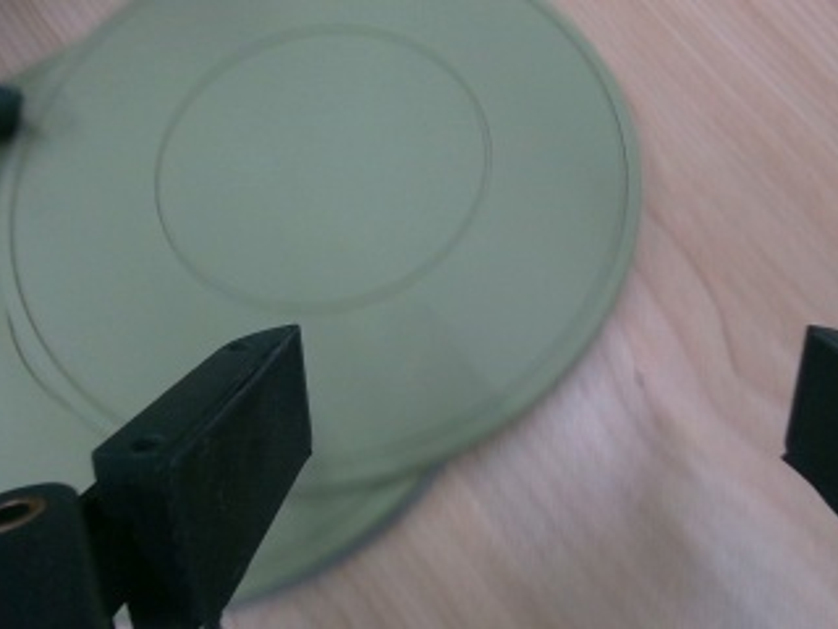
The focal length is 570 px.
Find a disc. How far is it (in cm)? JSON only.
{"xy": [344, 169], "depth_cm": 15.0}
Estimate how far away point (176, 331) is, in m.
0.135
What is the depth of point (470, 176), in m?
0.153
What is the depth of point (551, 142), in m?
0.163
